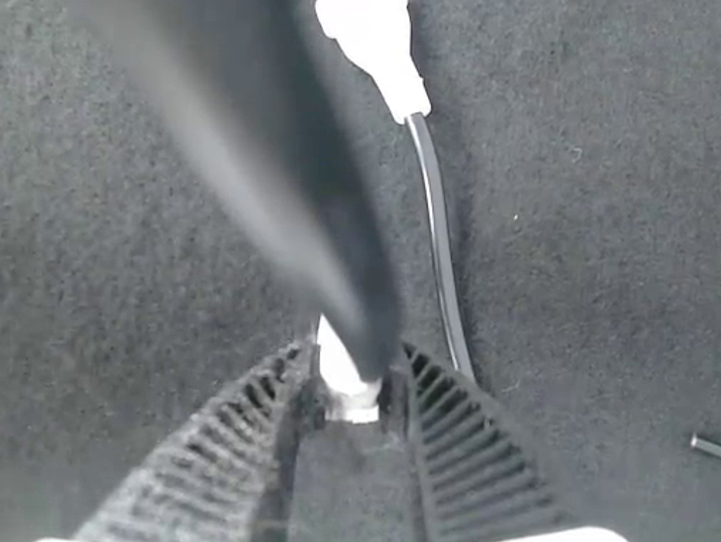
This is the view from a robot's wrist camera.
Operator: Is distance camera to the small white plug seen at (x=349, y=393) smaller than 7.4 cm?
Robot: no
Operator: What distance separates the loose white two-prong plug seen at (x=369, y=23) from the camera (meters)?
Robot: ~0.173 m
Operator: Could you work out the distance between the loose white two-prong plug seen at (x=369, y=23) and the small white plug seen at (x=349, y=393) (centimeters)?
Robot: ~10.4 cm
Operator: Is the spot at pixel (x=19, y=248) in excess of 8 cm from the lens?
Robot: yes
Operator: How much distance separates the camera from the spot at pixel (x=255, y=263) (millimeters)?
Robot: ~177 mm
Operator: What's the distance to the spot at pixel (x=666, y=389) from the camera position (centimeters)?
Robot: ~16.8 cm
